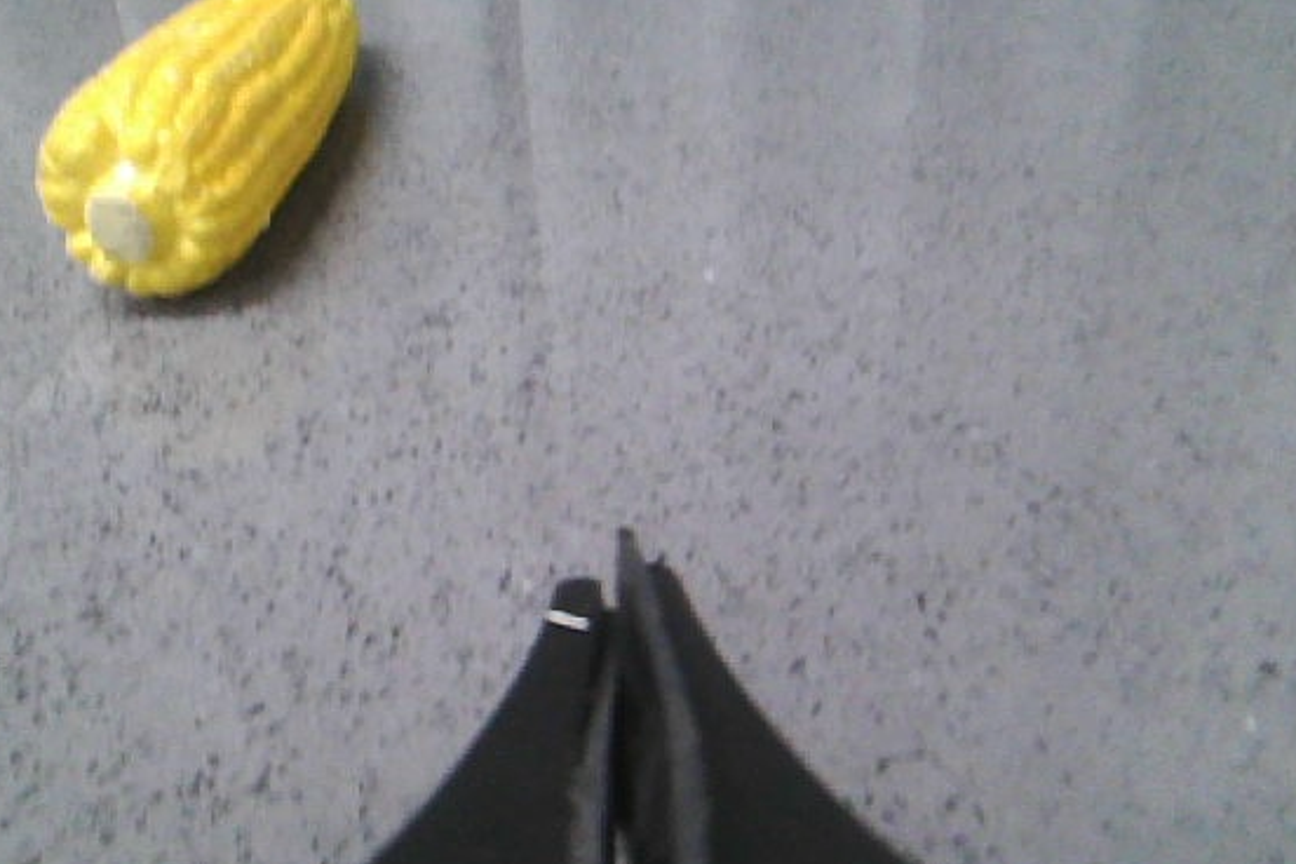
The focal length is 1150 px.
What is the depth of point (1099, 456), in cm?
21.8
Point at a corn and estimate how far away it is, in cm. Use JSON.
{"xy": [172, 156], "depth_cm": 25.7}
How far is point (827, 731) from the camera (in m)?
0.17
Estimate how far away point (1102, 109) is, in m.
0.35
